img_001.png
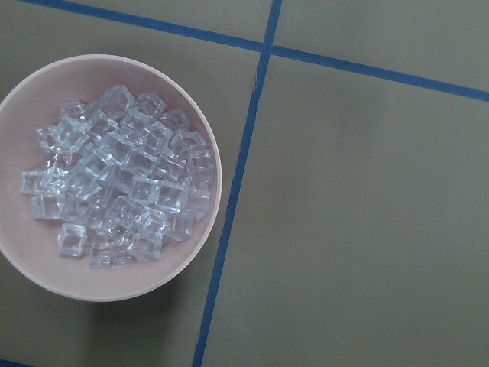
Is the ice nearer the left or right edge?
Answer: Left
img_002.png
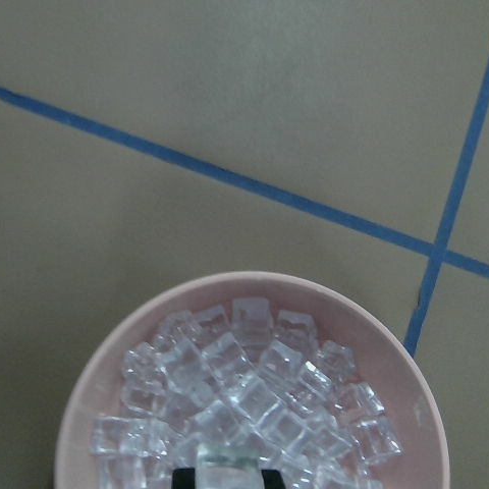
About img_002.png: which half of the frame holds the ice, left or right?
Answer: Right
